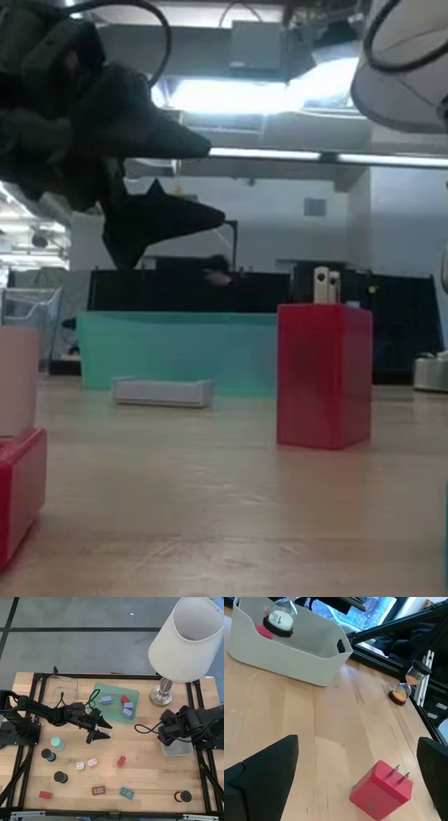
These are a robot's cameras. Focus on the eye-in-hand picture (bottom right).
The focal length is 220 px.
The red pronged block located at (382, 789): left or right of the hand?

Right.

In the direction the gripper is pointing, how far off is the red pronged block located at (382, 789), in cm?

9.2 cm.

